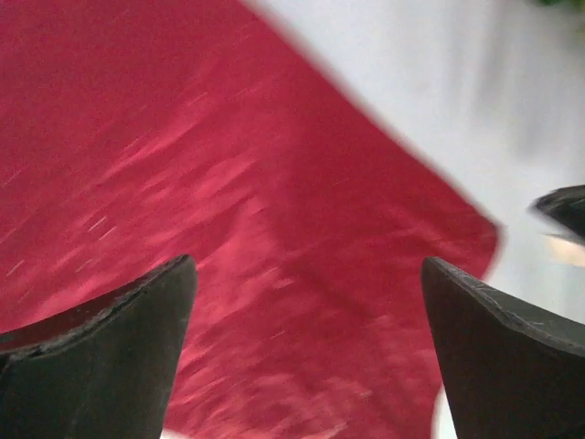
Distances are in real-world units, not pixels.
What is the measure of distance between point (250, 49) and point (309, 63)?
0.05 meters

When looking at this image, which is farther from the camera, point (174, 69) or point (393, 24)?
point (393, 24)

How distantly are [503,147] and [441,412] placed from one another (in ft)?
0.87

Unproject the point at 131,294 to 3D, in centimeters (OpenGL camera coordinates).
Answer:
(-4.3, -2.0, -10.7)

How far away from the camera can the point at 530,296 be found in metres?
0.41

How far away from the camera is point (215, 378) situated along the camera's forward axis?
0.26 meters

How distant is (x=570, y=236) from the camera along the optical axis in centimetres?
27.4

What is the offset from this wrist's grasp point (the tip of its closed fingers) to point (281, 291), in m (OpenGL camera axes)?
(-0.013, -0.033, -0.132)

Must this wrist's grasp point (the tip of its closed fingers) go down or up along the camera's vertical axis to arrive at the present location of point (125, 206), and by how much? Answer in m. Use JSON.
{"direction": "up", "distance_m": 0.026}

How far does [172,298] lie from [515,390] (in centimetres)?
9.9

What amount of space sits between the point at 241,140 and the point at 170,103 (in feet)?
0.16

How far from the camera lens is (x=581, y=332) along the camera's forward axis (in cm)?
7.7

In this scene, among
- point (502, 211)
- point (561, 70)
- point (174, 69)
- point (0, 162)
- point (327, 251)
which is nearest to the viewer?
point (0, 162)

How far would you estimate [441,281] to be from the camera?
124 millimetres

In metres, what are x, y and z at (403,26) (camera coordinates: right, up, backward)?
(0.096, 0.166, -0.333)

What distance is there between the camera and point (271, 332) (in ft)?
0.90

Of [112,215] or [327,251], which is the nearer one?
[112,215]

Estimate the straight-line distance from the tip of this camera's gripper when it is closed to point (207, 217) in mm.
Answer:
126

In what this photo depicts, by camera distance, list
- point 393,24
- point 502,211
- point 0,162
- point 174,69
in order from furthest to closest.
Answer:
1. point 502,211
2. point 393,24
3. point 174,69
4. point 0,162

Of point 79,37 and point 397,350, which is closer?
point 79,37

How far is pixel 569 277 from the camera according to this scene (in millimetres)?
442

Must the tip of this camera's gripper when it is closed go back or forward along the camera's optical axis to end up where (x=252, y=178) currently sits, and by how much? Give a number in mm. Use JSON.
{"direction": "forward", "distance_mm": 122}

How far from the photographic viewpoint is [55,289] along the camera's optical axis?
219 millimetres

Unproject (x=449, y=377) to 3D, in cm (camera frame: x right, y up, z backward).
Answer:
(4.8, -4.8, -11.7)

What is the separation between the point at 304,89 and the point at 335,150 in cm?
5.1

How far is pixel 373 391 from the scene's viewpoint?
31.4 cm

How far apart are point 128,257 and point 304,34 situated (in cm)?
20.0
